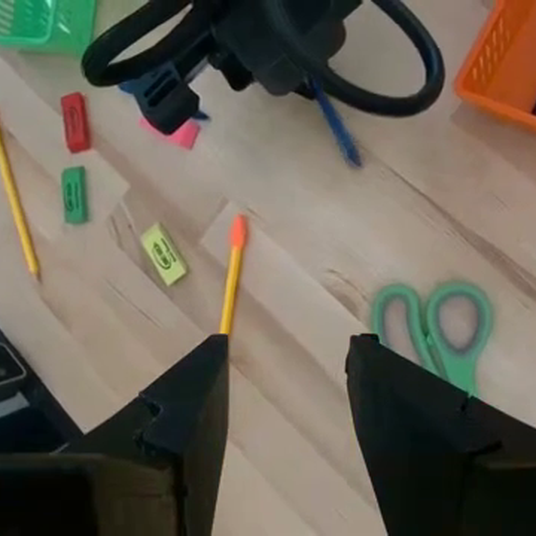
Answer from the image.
[request] Panning which way, left or right, would be a mistake if you want the red eraser at (75, 103) centred in the shot?
(a) left
(b) right
[reply] b
[request] If the red eraser at (75, 103) were shoved straight away from the scissors at (448, 359), which way would it slide in the camera's view, right or left?
(a) left
(b) right
[reply] a
[request] Is it true that the scissors at (448, 359) is anywhere but the left half of the image?
(a) yes
(b) no
[reply] a
